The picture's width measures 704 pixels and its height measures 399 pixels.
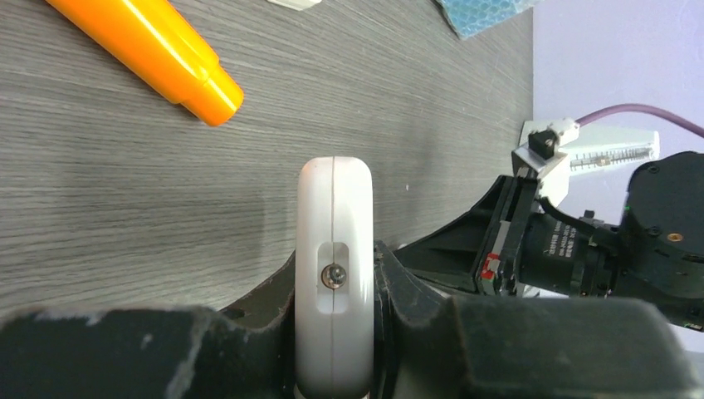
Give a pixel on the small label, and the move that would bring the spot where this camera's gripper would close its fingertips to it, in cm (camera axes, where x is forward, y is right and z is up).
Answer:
(554,246), offset (9.8, 14.4, -1.4)

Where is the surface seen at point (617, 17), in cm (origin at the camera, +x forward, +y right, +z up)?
(68.0, 51.0, 35.0)

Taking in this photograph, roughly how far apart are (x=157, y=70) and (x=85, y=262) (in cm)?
8.5

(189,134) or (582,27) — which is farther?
(582,27)

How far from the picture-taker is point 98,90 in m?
0.151

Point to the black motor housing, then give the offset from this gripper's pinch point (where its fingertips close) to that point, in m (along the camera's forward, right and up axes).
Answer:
(583, 259), offset (0.087, 0.157, -0.021)

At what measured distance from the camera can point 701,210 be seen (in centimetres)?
16.3

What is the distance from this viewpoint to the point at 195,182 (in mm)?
185

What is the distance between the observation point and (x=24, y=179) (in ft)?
0.436

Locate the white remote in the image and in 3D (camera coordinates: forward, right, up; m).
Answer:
(334, 216), at (0.082, -0.004, -0.004)

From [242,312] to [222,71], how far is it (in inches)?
5.22

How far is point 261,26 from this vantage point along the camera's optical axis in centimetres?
21.5

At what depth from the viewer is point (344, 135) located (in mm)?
276

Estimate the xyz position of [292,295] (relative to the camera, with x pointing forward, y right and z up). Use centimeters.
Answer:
(8.5, -1.4, -2.3)

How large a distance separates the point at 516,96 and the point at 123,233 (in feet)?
2.180

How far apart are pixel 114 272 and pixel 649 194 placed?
258 mm

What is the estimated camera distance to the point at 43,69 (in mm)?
137

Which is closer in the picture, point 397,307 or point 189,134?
point 397,307

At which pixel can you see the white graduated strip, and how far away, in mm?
[618,155], 581 mm

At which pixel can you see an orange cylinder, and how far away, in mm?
(141, 41), 139 mm

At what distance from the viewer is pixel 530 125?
2.206 feet

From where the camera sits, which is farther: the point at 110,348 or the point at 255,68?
the point at 255,68
